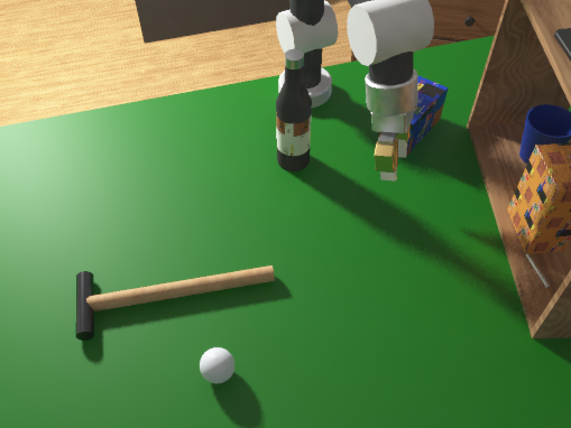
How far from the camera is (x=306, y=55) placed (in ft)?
3.759

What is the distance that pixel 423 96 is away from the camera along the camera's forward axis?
1.121 metres

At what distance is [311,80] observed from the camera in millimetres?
1192

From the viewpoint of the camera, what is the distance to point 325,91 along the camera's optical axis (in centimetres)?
120.6

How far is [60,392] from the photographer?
2.737ft

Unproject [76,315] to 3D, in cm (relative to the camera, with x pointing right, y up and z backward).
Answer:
(-31.6, -15.4, -89.1)

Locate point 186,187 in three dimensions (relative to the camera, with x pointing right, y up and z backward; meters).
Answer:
(-0.180, 0.048, -1.086)

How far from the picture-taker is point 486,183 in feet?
3.538

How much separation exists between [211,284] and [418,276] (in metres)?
0.328

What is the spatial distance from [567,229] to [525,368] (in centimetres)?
22.5

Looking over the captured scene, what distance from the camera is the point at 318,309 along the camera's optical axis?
3.023 ft

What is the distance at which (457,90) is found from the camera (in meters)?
1.252

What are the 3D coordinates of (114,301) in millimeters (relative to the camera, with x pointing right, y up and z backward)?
(-262, -135, -906)

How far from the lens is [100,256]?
3.243ft
